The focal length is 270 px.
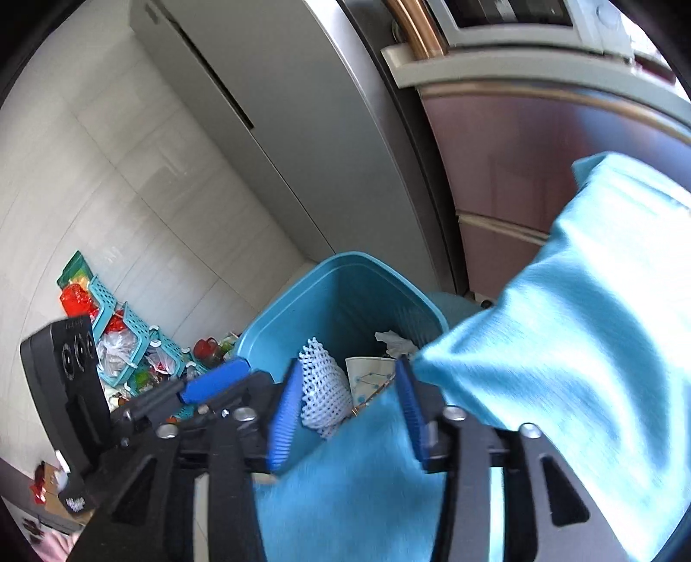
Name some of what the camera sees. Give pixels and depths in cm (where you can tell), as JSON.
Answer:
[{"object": "teal cloth", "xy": [562, 346], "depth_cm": 9.0}, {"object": "foam net", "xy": [322, 389]}, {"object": "paper cup", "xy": [367, 381], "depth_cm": 31.3}]

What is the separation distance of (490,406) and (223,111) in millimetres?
1010

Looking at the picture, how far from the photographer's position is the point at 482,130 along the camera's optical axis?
1.176 feet

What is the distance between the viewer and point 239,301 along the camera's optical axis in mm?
1332

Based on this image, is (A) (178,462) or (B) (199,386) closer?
(A) (178,462)

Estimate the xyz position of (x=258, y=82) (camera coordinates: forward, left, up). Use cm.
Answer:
(46.1, 21.7, 53.1)

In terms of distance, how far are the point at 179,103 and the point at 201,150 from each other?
0.275m

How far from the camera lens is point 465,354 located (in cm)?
11.1

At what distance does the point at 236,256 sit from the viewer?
1.234 metres

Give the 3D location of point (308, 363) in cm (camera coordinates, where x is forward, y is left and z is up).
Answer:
(29.9, 4.5, -7.4)

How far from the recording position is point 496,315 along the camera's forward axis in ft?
0.384

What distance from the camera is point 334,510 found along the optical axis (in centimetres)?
9.4

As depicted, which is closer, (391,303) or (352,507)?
(352,507)

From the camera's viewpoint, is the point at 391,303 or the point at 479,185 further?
the point at 479,185

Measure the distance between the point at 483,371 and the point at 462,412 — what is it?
33 millimetres

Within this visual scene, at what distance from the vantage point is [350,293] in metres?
0.314

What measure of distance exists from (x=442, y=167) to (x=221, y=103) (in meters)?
0.733

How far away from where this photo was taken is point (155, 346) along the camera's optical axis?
3.005ft
